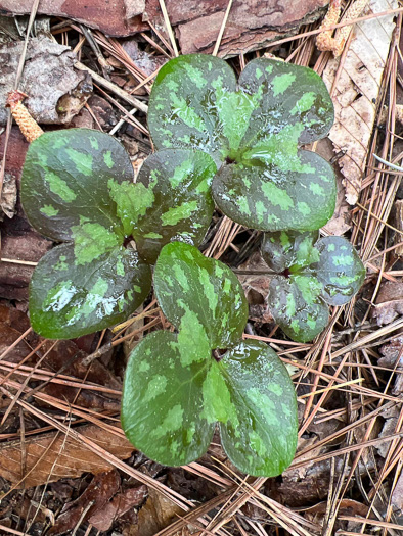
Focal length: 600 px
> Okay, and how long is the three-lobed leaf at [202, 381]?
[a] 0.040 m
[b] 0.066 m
b
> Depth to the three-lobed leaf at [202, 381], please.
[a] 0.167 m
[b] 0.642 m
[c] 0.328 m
a
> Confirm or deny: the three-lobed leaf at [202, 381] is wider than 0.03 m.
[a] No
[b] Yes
b
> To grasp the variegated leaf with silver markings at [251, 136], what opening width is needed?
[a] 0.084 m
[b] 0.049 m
b
